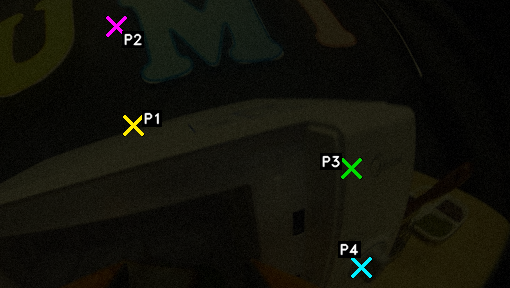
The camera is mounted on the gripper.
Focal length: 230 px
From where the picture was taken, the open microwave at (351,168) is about 106 millimeters away.
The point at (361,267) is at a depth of 126 millimeters.
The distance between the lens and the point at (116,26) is 363 millimeters.
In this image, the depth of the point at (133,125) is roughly 391 millimeters.
